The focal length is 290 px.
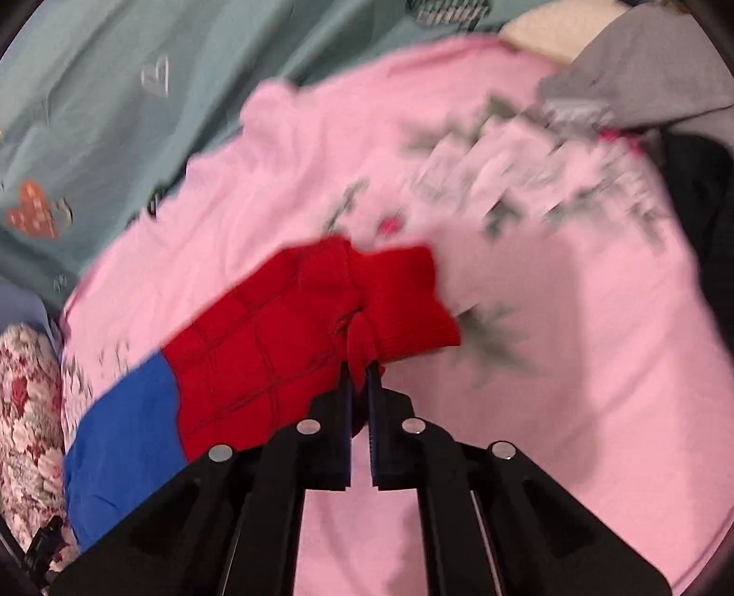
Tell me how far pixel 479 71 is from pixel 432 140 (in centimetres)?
13.9

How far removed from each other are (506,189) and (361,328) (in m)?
0.134

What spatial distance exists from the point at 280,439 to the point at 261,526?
0.029m

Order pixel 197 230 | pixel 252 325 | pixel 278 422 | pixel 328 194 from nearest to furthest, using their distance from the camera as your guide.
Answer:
pixel 278 422 < pixel 252 325 < pixel 328 194 < pixel 197 230

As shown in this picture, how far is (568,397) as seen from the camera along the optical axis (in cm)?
11.1

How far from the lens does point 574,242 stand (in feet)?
0.459

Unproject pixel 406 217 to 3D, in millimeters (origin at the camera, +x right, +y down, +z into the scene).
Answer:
(26, -53, 186)

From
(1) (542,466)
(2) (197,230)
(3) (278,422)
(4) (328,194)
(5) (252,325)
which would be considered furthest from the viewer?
(2) (197,230)

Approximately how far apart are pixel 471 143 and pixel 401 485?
219mm

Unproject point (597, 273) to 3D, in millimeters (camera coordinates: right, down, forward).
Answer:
(133, -14, 128)

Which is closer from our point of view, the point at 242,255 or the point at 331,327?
the point at 331,327

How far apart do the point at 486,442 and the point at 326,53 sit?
0.409 m

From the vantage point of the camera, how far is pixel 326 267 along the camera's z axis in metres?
0.163

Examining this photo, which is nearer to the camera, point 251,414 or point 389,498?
point 389,498

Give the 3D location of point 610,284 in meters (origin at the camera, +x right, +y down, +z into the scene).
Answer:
(0.139, -0.007, 0.123)

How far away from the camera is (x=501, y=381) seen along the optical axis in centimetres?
12.8

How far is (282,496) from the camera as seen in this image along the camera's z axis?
0.169 feet

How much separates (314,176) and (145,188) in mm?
308

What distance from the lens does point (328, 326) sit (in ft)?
0.523

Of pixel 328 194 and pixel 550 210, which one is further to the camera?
pixel 328 194

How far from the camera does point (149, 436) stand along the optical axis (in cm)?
16.8

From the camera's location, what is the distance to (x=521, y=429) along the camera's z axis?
11.4cm

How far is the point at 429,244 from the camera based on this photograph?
17.2 cm
